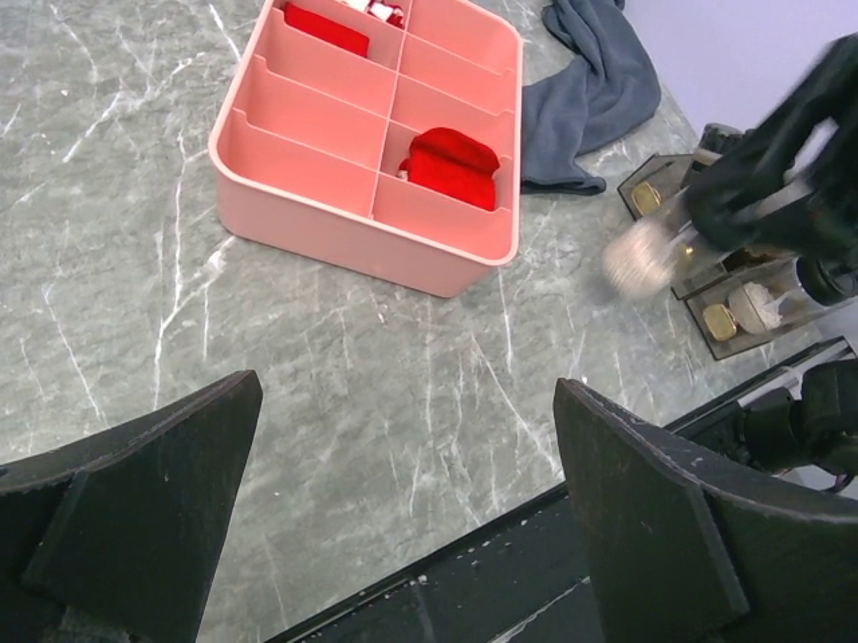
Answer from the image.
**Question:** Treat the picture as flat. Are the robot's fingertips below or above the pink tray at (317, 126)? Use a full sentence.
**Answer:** The robot's fingertips appear below the pink tray at (317, 126) in the picture.

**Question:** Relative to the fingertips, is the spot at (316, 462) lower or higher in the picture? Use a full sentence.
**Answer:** In the picture, the spot at (316, 462) appears lower than the fingertips.

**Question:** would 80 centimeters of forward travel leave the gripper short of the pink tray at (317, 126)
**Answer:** Nope

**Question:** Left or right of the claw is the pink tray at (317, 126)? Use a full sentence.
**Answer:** Horizontally, the pink tray at (317, 126) is offset from the gripper to the left.

